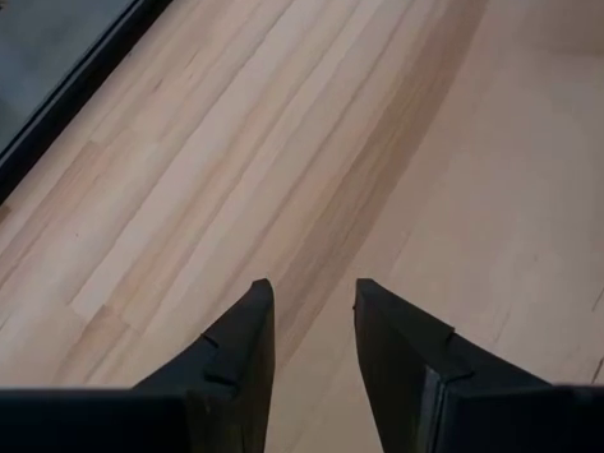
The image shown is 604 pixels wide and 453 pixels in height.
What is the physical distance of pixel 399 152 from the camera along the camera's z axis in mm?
226

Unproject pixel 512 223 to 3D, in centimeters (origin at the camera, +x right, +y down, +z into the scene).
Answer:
(9.3, -0.1, 19.1)

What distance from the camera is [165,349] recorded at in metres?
0.21

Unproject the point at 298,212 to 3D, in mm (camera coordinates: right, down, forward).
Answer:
(-3, -8, 226)

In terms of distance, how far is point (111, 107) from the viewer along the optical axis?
1.065ft

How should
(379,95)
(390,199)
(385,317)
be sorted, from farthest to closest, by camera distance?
(379,95)
(390,199)
(385,317)

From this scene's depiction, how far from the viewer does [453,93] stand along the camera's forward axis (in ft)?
0.77

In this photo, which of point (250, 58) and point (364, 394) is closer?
point (364, 394)

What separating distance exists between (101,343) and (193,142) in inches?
5.52

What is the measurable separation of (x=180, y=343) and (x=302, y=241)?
8.2cm

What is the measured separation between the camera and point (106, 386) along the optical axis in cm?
20.9

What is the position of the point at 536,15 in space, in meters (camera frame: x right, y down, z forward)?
(0.131, -0.118, 0.242)

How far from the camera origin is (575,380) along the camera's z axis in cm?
15.8

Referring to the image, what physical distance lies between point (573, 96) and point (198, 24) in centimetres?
27.7

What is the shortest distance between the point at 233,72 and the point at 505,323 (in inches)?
9.37

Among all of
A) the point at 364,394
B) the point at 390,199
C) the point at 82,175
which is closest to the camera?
the point at 364,394

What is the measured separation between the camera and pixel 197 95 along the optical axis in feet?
0.98

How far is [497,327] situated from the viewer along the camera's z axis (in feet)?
0.57

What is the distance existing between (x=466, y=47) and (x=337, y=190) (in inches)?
4.53

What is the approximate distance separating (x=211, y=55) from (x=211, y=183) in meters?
0.12

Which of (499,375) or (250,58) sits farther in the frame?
(250,58)

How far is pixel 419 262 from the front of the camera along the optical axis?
195mm

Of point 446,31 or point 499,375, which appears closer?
point 499,375
